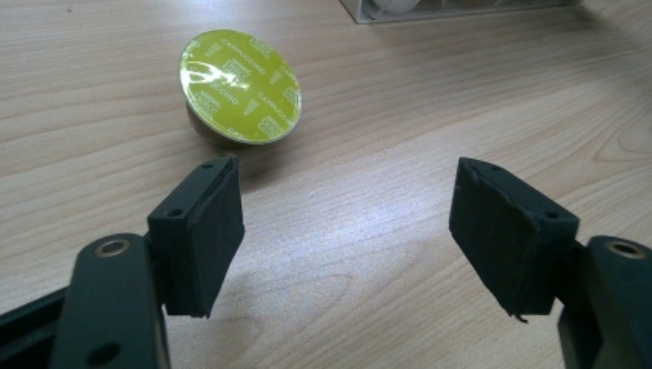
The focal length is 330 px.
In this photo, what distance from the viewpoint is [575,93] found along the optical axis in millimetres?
242

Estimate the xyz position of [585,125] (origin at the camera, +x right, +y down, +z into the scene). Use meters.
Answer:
(0.176, -0.039, 0.222)

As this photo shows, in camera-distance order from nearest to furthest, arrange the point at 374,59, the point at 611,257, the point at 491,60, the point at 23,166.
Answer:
1. the point at 611,257
2. the point at 23,166
3. the point at 374,59
4. the point at 491,60

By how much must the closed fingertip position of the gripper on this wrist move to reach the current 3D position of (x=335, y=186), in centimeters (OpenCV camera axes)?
(-0.5, -0.5, 4.8)

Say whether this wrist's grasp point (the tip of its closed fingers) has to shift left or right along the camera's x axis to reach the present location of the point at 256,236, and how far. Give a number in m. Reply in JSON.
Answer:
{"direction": "left", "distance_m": 0.040}

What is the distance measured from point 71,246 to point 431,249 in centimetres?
14.7

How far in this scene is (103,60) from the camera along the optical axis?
179 millimetres

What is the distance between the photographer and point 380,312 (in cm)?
13.2

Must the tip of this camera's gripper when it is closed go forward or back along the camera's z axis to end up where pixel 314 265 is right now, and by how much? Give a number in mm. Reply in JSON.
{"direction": "forward", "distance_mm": 26}

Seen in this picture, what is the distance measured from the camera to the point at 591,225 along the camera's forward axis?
17.6cm

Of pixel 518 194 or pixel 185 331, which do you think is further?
pixel 185 331

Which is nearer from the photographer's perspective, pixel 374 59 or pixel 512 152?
pixel 512 152

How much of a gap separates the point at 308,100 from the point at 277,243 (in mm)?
87

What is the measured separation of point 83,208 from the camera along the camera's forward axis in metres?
0.134

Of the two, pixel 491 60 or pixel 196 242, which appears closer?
pixel 196 242

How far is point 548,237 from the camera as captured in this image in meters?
0.068

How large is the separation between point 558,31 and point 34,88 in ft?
1.245

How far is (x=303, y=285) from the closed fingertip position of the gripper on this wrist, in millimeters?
44

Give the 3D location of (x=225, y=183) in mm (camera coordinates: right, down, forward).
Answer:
(-26, 0, 87)

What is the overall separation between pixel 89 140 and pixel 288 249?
104mm

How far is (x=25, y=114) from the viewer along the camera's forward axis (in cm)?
15.3

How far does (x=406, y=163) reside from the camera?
177 millimetres

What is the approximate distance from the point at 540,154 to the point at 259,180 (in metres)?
0.167

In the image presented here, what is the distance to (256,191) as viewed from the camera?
15.2cm

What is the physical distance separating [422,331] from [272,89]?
118mm

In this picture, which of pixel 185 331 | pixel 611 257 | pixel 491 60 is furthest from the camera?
pixel 491 60

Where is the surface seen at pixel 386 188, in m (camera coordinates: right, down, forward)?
(0.031, 0.002, 0.166)
